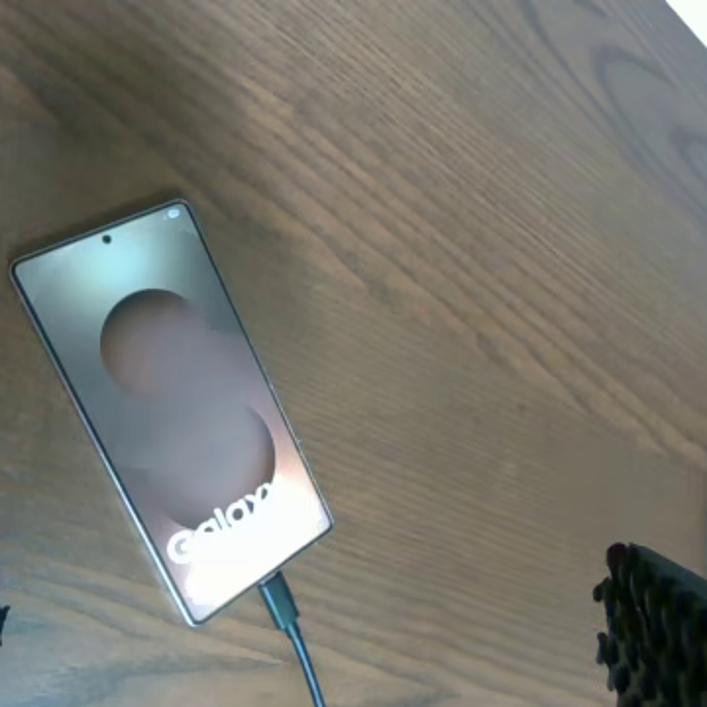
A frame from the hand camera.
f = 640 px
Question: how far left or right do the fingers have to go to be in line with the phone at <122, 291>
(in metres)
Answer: 0.074m left

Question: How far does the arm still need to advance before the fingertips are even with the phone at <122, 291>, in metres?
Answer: 0.168m

